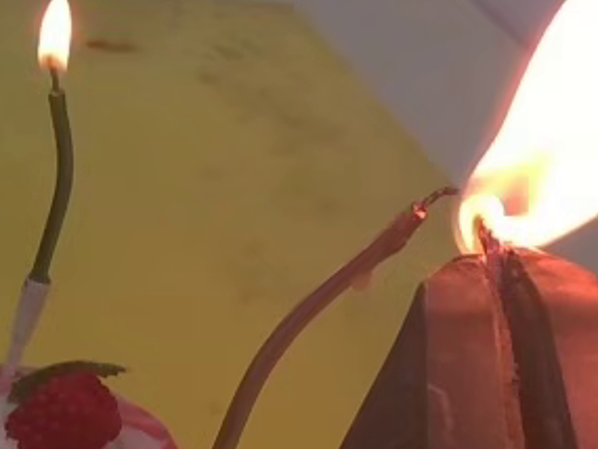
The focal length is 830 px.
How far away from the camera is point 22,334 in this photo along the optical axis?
21.2 cm

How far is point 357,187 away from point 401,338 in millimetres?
352

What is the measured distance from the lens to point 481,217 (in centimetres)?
10.6

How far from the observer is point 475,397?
0.066 metres

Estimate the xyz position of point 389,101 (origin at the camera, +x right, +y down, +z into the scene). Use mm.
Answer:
(63, -84, 557)

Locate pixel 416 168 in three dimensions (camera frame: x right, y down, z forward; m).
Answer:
(0.068, -0.031, 0.466)

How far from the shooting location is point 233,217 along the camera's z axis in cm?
37.3

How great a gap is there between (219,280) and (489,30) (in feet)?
1.639

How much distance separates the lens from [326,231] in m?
0.389

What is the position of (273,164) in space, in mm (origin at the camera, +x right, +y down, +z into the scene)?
(-11, -30, 418)

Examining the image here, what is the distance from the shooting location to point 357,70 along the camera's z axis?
0.536 meters

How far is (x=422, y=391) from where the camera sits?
6.7 centimetres

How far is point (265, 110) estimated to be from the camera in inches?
17.91

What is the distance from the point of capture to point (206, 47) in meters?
0.487
